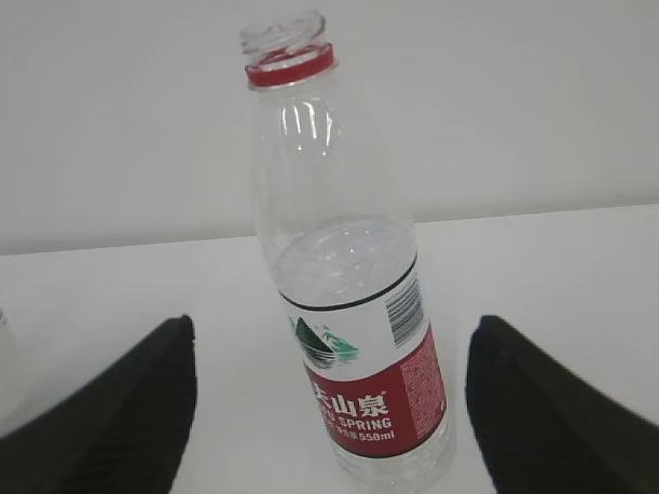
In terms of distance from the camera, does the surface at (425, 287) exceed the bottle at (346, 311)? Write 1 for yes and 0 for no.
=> 1
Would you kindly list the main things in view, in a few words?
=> Water bottle, white surface, pale wall, dark gripper fingers
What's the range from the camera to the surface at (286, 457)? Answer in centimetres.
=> 30.0 centimetres
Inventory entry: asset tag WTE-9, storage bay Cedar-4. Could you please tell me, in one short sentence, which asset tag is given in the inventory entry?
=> The asset tag is WTE-9.
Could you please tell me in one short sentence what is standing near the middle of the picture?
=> It is a clear plastic bottle partly filled with water.
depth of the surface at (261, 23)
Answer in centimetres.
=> 41.3 centimetres
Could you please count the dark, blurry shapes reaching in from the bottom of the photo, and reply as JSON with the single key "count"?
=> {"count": 2}
